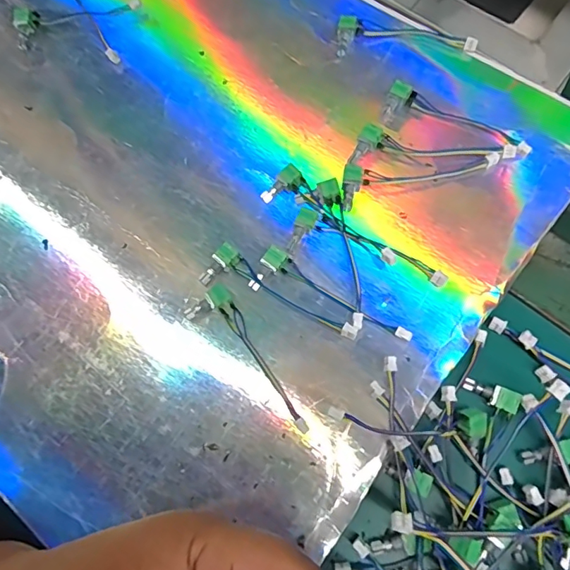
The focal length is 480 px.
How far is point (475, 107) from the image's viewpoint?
0.306 metres

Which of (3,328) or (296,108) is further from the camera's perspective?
(296,108)

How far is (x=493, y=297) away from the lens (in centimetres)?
26.1

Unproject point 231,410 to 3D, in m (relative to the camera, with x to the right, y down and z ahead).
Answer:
(-0.028, 0.067, 0.256)

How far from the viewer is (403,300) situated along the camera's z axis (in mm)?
264

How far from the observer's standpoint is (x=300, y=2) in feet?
1.121

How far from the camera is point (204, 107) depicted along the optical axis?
0.321m

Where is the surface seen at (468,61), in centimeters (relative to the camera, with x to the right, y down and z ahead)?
(12.2, -14.9, 31.8)

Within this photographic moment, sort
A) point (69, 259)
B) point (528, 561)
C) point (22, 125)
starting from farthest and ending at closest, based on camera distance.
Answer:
point (22, 125)
point (69, 259)
point (528, 561)

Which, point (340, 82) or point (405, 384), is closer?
point (405, 384)

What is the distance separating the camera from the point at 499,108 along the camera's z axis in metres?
0.304

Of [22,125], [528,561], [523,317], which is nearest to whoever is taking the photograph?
[528,561]

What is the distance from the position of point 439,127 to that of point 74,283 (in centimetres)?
24.5

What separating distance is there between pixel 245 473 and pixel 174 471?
0.123ft

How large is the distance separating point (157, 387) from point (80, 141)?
0.565 feet

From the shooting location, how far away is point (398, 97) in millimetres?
302

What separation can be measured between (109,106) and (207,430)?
0.223m

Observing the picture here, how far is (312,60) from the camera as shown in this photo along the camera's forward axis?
329 millimetres

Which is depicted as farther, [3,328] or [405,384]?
[3,328]

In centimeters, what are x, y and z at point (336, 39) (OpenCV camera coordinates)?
(3.6, -16.8, 32.8)

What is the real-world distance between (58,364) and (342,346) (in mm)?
161

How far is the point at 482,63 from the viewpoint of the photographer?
1.038 ft
